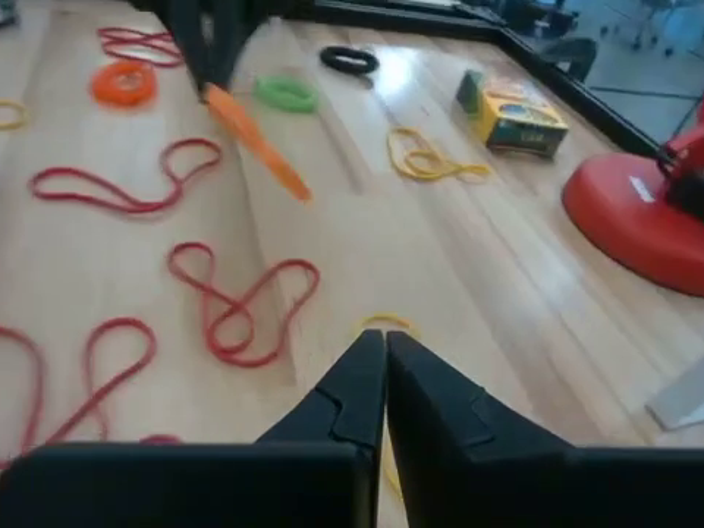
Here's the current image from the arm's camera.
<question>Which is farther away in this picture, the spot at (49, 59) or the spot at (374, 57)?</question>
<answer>The spot at (374, 57)</answer>
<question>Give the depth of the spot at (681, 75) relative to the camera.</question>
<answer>399.3cm</answer>
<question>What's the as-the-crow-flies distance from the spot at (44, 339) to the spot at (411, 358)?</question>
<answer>18.1cm</answer>
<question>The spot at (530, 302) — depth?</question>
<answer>28.1cm</answer>
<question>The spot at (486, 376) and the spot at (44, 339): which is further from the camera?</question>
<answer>The spot at (486, 376)</answer>
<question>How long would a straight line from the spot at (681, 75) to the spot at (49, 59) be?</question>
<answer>491.9cm</answer>
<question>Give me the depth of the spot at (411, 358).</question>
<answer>8.7cm</answer>
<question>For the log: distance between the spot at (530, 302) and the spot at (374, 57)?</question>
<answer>31.5cm</answer>
